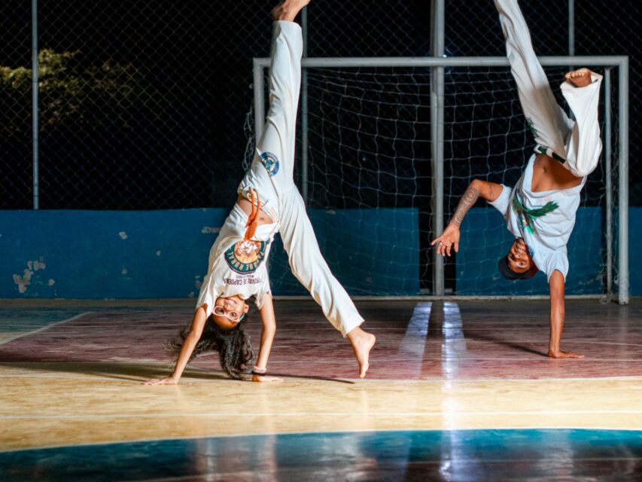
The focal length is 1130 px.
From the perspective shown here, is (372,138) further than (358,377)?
Yes

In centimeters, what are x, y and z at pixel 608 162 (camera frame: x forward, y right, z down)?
(1276, 321, -88)

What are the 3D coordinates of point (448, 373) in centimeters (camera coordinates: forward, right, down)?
(704, 79, 82)

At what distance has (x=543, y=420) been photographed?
5349 millimetres

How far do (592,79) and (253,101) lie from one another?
5309 mm

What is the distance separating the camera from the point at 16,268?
13160 mm

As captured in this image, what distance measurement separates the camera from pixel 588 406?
576 cm

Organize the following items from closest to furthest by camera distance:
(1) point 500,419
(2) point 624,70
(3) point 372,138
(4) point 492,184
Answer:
(1) point 500,419 < (4) point 492,184 < (2) point 624,70 < (3) point 372,138

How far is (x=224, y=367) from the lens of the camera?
6744 millimetres

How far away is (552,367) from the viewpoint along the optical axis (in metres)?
7.30

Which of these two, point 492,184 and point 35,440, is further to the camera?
point 492,184

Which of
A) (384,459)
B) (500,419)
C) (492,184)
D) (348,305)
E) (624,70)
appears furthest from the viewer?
(624,70)

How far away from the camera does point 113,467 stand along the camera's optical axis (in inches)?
171

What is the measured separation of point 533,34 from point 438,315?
4.92 m

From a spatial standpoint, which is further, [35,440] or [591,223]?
[591,223]

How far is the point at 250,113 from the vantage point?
1239cm

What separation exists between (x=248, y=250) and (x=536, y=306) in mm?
6411

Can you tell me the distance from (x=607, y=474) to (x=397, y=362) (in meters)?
3.39

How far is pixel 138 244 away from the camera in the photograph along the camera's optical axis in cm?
1326

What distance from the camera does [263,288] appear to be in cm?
656

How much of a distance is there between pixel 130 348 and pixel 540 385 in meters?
3.27

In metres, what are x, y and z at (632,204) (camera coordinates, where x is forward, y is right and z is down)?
(18.73, 5.09, -0.60)

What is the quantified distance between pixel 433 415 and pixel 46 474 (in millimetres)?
2041
